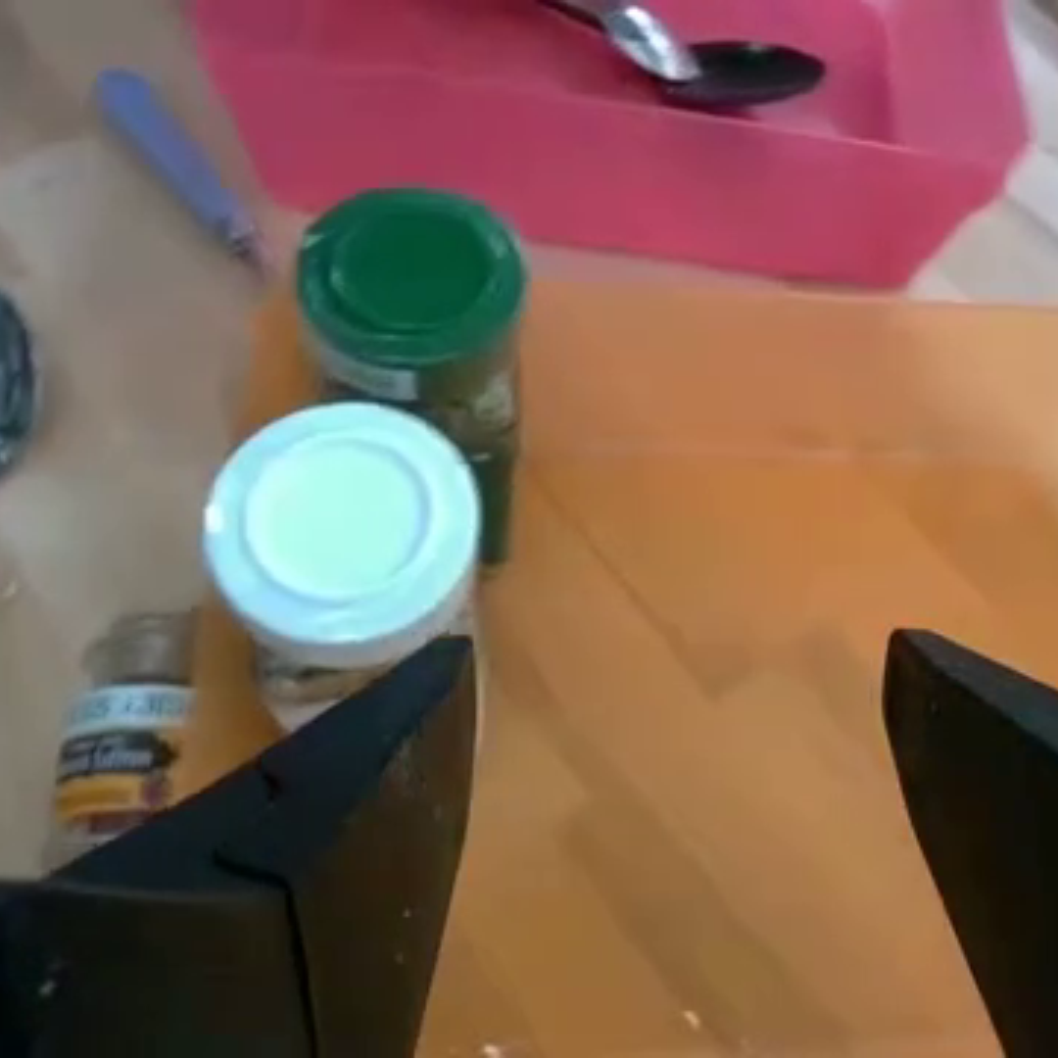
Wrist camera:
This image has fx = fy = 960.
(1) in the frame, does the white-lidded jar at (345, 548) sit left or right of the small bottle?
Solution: right
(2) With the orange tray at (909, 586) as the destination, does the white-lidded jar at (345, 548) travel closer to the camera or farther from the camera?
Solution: farther
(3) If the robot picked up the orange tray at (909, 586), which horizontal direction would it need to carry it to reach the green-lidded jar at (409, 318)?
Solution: left
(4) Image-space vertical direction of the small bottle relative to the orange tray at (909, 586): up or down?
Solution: down
